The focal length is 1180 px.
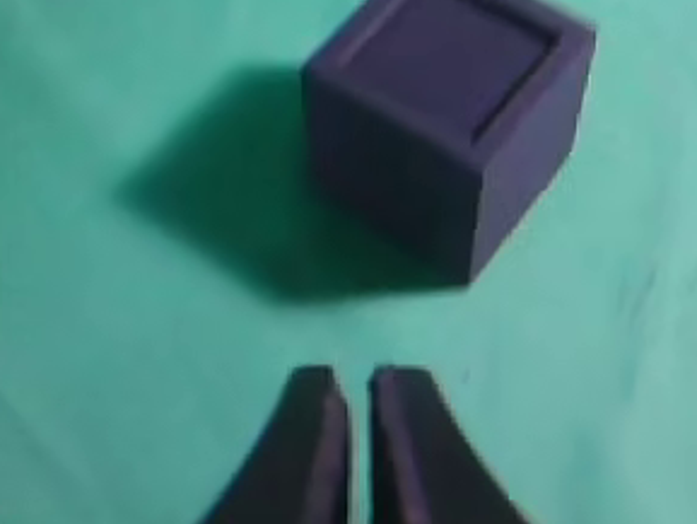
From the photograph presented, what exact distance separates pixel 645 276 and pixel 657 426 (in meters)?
0.062

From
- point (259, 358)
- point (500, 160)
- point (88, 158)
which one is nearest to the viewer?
point (500, 160)

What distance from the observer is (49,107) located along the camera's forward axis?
20.70 inches

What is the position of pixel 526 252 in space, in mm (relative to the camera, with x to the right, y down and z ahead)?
(72, -4, 483)

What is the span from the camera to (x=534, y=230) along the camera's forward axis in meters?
0.488

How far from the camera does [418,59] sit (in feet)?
1.410

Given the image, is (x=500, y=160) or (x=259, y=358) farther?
(x=259, y=358)

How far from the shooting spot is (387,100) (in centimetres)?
41.8

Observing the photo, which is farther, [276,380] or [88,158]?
[88,158]

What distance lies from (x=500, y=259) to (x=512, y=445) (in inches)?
3.05

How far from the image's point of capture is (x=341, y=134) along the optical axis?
1.452 ft

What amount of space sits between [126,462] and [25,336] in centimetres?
6.8

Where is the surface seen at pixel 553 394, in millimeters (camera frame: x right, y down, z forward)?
(77, 49, 452)

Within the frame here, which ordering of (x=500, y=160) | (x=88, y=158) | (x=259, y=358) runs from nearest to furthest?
1. (x=500, y=160)
2. (x=259, y=358)
3. (x=88, y=158)

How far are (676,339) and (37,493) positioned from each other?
243 millimetres

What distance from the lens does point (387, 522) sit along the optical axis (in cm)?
9.8

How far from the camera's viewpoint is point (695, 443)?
44.0 cm

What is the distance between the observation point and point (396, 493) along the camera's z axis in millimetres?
94

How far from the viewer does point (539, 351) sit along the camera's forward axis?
46.0 cm

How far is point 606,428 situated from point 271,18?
243mm

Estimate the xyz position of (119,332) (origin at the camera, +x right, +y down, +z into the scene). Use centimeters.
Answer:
(-8.9, 2.7, 46.8)

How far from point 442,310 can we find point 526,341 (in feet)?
0.113

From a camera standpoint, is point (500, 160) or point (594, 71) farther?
point (594, 71)
